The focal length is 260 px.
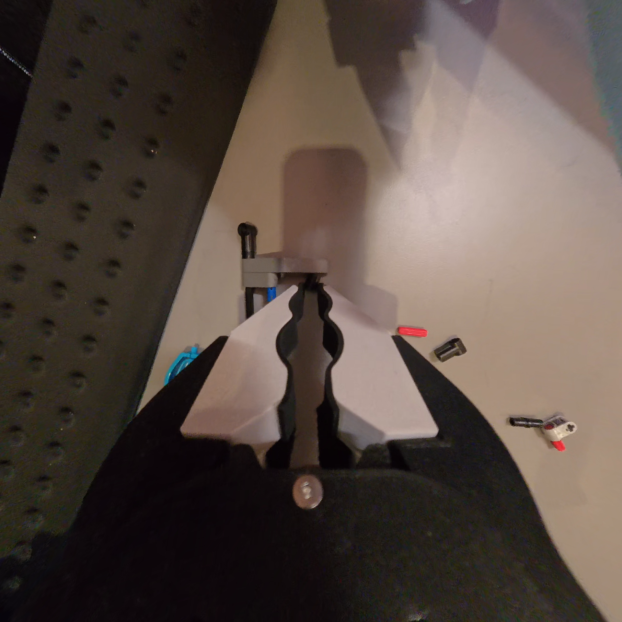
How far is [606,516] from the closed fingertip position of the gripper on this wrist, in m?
0.229

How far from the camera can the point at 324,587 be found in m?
0.039

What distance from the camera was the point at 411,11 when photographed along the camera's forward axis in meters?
0.141

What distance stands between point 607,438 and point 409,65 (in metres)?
0.245

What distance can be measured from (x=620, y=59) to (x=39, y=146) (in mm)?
240

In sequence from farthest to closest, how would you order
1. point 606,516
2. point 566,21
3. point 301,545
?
point 606,516
point 566,21
point 301,545

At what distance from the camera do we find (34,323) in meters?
0.142

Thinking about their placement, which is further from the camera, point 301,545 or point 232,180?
point 232,180

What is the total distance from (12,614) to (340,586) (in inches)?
10.37

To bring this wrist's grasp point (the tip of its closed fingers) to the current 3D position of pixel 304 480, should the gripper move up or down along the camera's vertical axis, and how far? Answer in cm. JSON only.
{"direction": "down", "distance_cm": 4.8}

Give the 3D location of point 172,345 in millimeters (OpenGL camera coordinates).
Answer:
(-86, -21, -162)

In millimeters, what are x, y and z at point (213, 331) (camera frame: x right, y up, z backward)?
(-60, -13, -161)

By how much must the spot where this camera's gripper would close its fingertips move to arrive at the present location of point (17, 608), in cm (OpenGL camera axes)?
(-17.9, -19.5, -0.6)

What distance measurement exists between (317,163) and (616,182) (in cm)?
16.6

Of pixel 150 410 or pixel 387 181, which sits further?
pixel 387 181

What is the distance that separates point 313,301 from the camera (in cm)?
15.7

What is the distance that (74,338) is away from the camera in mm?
143

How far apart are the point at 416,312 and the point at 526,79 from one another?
0.455ft

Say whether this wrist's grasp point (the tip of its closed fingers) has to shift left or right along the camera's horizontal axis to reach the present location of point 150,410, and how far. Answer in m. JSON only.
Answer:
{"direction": "left", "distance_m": 0.042}

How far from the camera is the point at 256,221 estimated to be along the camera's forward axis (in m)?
0.154

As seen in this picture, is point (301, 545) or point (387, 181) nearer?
point (301, 545)

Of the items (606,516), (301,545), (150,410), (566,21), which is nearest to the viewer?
(301,545)

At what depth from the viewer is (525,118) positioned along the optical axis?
143 millimetres

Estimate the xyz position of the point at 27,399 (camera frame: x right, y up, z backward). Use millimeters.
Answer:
(-159, -50, -146)

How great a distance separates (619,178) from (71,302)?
0.307 meters

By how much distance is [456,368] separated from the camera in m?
0.157

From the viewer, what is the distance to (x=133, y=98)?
0.131 meters
